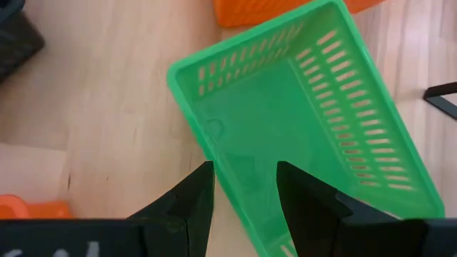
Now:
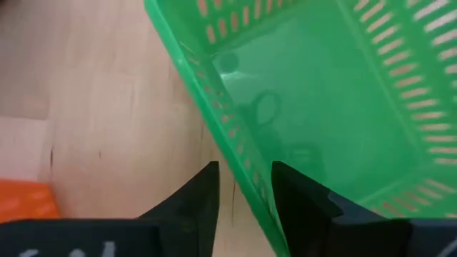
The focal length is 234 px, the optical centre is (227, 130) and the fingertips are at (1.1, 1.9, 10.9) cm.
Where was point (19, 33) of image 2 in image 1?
[45, 79]
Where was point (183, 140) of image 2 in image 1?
[175, 168]
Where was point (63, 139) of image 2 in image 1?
[79, 166]
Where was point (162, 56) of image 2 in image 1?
[160, 101]
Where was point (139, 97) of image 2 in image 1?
[141, 133]
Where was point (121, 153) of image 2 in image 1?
[126, 178]
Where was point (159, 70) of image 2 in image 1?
[158, 111]
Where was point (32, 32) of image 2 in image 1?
[55, 78]
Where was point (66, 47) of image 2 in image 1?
[82, 91]
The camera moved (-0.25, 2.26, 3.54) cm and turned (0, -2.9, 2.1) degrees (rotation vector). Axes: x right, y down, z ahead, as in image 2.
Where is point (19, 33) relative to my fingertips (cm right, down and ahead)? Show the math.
In image 1: (45, 79)
Lens distortion: small
Corrected for the turn = (45, 79) rotated by (0, 2.9, -2.1) degrees = (62, 87)
Parallax in y = 87 − 33 = 54 px
Pixels from centre = 87 − 130 = -43 px
Depth = (focal length × move down − pixels from centre × move ahead) ÷ parallax = (234 × 2.26 − (-43) × 3.54) ÷ 54 = (528.84 − (-152.22)) ÷ 54 = 681.06 ÷ 54 = 12.6 cm
Right of the camera = (x − centre x) × depth ÷ focal length = (19 − 227) × 12.6 ÷ 234 = -11.2 cm
Down from the camera = (y − centre y) × depth ÷ focal length = (33 − 130) × 12.6 ÷ 234 = -5.2 cm
From the fingertips = (right, down, depth) − fingertips = (-11.2, -5.2, 12.6) − (1.1, 1.9, 10.9) = (-12.3, -7.1, 1.7) cm
Between the fingers? no
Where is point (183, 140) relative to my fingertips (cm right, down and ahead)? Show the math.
In image 1: (175, 168)
Lens distortion: small
Corrected for the turn = (175, 168) rotated by (0, 2.9, -2.1) degrees = (189, 169)
Parallax in y = 169 − 140 = 29 px
Pixels from centre = 169 − 130 = 39 px
Depth = (focal length × move down − pixels from centre × move ahead) ÷ parallax = (234 × 2.26 − 39 × 3.54) ÷ 29 = (528.84 − 138.06) ÷ 29 = 390.78 ÷ 29 = 13.5 cm
Right of the camera = (x − centre x) × depth ÷ focal length = (183 − 227) × 13.5 ÷ 234 = -2.5 cm
Down from the camera = (y − centre y) × depth ÷ focal length = (140 − 130) × 13.5 ÷ 234 = 0.6 cm
From the fingertips = (right, down, depth) − fingertips = (-2.5, 0.6, 13.5) − (1.1, 1.9, 10.9) = (-3.6, -1.3, 2.6) cm
Between the fingers? no
